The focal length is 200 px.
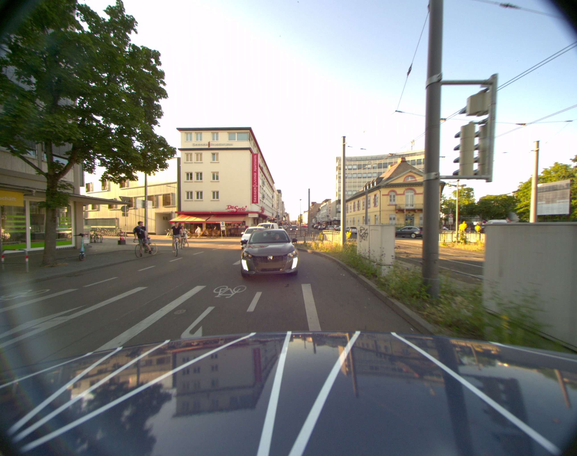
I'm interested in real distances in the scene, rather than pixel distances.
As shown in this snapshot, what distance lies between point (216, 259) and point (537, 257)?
10.5 meters

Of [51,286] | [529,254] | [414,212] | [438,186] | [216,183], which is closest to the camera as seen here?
[529,254]

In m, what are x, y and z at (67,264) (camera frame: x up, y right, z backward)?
(-1.52, -9.89, -9.00)

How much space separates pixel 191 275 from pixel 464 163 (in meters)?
8.13

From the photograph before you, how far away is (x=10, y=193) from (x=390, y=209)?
42062 millimetres

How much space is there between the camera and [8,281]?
641cm

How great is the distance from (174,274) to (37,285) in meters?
3.69

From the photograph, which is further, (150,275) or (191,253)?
(191,253)

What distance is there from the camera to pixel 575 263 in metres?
1.68

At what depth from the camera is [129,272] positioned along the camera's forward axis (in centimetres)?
781

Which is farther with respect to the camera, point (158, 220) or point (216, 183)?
point (158, 220)

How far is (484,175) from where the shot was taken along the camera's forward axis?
4097 millimetres

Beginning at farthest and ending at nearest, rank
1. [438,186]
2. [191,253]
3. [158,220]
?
[158,220] > [191,253] > [438,186]

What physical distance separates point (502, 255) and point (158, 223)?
39.0 metres

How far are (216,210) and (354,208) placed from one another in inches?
1501

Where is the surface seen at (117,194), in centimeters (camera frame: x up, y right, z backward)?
(654, -3107, -3662)

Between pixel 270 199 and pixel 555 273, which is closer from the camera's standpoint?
pixel 555 273

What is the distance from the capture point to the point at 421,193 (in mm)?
35841

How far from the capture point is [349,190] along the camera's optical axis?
75.7 meters

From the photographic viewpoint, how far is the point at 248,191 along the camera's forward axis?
30.0 m

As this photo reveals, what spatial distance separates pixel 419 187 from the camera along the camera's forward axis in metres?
35.9

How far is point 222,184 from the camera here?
30.0 meters

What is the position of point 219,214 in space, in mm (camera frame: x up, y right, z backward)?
(2287, -10340, -29895)
